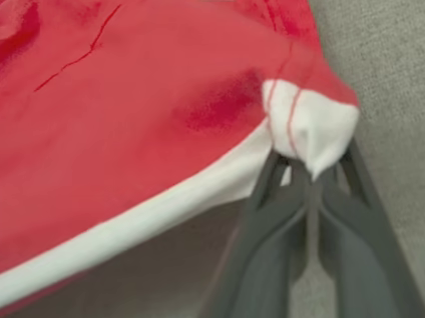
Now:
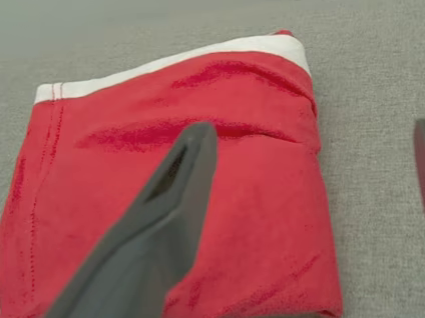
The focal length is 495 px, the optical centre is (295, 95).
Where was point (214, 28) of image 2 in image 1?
out of view
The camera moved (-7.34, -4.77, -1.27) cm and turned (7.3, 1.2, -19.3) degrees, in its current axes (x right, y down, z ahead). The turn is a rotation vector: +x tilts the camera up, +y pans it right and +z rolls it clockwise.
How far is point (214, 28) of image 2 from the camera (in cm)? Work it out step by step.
In image 1: out of view, so can't triangulate
Depth ≈ 41.9 cm
